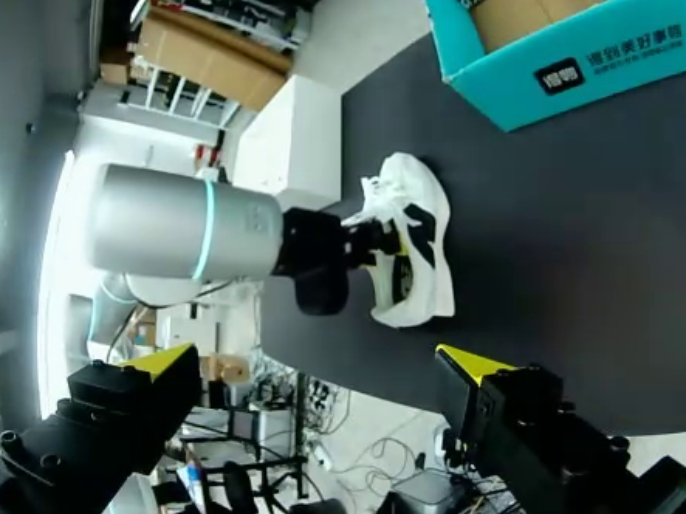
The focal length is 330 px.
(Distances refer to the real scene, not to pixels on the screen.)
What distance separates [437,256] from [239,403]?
7.913ft

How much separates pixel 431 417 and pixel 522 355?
1114 mm

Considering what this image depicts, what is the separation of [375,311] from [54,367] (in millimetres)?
5001

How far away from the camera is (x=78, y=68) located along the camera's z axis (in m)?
3.027

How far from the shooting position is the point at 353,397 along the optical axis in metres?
1.715

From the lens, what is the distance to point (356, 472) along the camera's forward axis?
157.4 centimetres

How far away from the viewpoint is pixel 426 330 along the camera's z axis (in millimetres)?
504

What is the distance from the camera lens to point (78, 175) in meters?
3.518

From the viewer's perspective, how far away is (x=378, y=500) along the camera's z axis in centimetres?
140.5

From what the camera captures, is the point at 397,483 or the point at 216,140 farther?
the point at 216,140

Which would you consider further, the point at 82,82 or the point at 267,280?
the point at 82,82

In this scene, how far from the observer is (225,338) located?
3.530 meters

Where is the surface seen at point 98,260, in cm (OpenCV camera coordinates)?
(-20.5, 0.7, 22.1)

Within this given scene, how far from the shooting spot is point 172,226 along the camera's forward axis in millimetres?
245

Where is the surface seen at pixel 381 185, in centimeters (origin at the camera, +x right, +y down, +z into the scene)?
(6.3, -11.5, 51.9)

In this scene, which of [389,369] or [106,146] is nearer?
[389,369]

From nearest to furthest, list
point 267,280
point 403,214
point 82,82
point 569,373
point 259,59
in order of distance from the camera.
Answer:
1. point 569,373
2. point 403,214
3. point 267,280
4. point 259,59
5. point 82,82

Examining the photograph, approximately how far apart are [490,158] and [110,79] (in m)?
5.367

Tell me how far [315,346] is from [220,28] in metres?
3.433

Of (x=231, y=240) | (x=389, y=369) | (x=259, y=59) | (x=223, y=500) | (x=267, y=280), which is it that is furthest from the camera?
(x=259, y=59)

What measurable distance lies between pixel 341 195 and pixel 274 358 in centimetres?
49.7

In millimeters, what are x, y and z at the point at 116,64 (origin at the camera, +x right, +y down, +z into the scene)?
(-3195, -2723, 3246)

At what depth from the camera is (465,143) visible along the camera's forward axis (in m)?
0.477
